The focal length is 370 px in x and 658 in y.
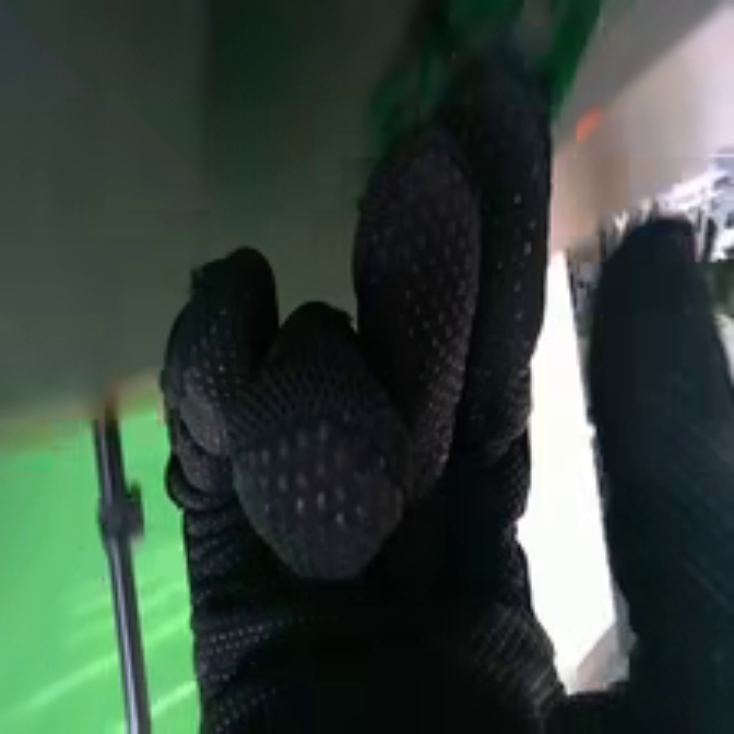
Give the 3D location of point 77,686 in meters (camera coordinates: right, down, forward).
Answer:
(-0.779, 0.481, 0.973)

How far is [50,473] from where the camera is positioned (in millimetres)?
990

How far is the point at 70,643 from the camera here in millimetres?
976

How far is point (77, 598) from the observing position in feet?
3.256

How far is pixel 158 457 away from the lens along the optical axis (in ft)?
3.626

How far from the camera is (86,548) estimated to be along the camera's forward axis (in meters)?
1.013

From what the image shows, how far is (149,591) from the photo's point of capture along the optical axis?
1.059m

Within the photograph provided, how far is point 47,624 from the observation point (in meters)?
0.957

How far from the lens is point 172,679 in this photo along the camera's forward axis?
1065 millimetres

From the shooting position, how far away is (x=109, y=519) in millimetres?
358

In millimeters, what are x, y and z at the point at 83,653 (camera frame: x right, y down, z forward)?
(-773, 438, 987)
